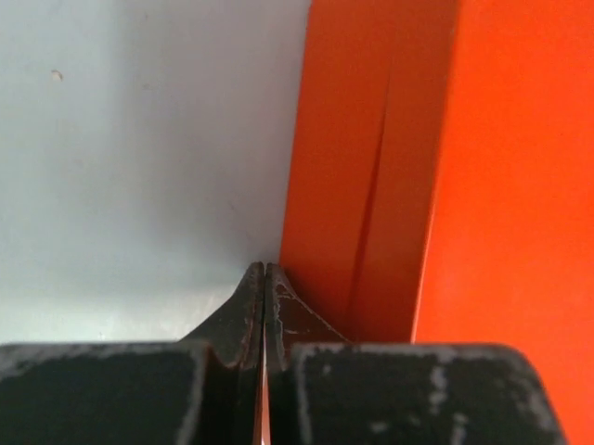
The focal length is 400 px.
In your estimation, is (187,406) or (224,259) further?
(224,259)

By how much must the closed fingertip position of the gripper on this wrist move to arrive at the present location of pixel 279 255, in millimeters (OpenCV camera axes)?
(5, -6, 4)

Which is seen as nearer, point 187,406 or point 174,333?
point 187,406

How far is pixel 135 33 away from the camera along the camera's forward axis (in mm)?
109

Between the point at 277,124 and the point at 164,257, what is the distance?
60mm

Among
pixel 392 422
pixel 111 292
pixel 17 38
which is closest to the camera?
pixel 392 422

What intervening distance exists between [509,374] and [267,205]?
115 mm

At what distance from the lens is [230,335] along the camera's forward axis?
8.0 centimetres

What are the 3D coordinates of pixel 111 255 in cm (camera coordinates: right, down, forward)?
(-6.2, 1.1, 12.8)

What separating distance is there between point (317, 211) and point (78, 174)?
2.90 inches

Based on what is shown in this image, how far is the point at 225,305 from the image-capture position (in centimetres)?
10.0

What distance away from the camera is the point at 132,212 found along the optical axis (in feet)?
0.413

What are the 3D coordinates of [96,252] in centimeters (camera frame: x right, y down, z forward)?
(-6.6, 1.0, 12.6)

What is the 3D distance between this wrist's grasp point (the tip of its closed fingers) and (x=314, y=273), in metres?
0.029

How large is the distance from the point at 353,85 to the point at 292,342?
0.225 ft

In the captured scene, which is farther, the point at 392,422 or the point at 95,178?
the point at 95,178

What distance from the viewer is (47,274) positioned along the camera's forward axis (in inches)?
4.83

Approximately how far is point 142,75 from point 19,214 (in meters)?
0.056

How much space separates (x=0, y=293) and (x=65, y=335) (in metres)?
0.025

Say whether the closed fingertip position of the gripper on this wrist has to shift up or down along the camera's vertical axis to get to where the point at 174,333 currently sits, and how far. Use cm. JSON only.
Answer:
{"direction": "down", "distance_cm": 2.4}

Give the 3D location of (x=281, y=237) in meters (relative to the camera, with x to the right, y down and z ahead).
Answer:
(-0.006, 0.006, 0.150)

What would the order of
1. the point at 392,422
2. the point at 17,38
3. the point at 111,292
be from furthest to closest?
the point at 111,292, the point at 17,38, the point at 392,422

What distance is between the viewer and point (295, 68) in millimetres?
129

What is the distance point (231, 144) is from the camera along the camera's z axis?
0.130 metres

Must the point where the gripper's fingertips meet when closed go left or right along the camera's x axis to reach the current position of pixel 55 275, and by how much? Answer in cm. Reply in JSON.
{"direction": "left", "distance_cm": 6.7}

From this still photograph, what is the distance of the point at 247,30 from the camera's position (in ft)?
0.392

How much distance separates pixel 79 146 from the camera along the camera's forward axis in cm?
11.3
